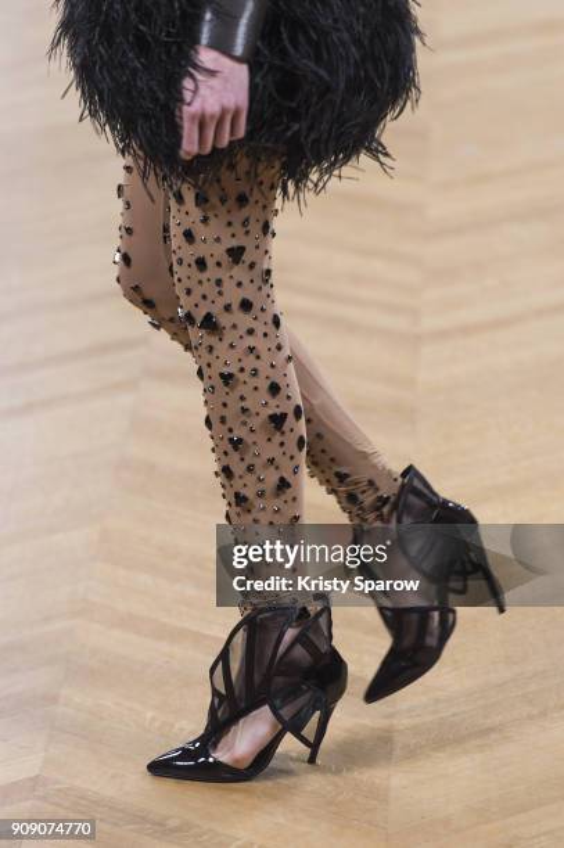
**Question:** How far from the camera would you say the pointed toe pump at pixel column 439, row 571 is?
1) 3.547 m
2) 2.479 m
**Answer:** 2) 2.479 m

